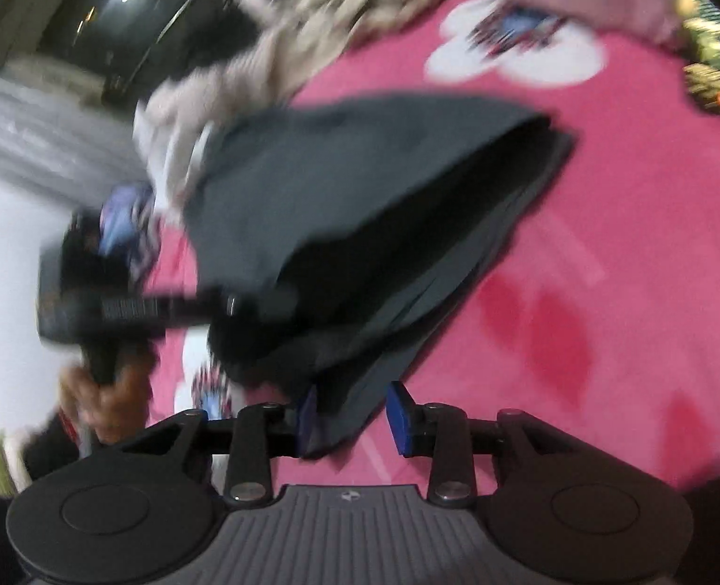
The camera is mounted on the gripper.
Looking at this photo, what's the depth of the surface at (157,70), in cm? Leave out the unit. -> 225
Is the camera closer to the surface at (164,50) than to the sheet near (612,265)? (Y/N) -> N
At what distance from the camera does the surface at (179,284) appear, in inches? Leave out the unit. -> 22
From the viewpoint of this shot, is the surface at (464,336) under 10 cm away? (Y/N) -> N
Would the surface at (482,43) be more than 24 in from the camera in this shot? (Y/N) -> N
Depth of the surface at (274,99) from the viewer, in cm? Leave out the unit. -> 53
